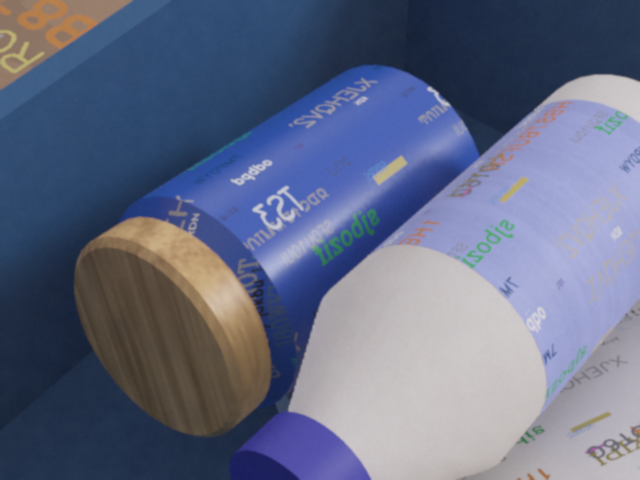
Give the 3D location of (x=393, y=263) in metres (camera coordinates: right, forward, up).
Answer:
(0.016, 0.258, -0.005)

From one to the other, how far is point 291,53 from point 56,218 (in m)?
0.11

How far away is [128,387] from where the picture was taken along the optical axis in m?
0.32

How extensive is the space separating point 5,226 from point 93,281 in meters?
0.04

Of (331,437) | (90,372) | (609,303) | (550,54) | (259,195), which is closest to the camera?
(331,437)

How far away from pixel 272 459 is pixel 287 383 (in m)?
0.08

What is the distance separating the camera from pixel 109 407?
1.262 feet

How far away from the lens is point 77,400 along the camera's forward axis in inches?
15.22

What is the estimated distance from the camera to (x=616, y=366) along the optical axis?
296mm

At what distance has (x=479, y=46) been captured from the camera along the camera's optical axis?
0.45m

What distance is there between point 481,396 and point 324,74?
0.21 m

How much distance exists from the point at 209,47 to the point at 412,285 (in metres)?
0.15

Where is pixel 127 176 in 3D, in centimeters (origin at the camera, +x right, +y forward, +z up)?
(-6.1, 36.5, 2.0)

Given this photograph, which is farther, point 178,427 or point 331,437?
point 178,427

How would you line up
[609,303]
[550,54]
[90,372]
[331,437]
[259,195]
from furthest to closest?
[550,54] → [90,372] → [259,195] → [609,303] → [331,437]

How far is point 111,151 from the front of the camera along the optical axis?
352 mm

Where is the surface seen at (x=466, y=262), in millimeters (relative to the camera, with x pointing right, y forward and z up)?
(32, 255, -5)

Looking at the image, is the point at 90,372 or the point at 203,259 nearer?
the point at 203,259

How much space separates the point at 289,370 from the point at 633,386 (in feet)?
0.29

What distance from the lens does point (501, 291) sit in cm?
25.2

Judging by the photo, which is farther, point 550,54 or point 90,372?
point 550,54

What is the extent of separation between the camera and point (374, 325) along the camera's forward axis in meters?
0.25

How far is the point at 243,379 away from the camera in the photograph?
28.9 centimetres
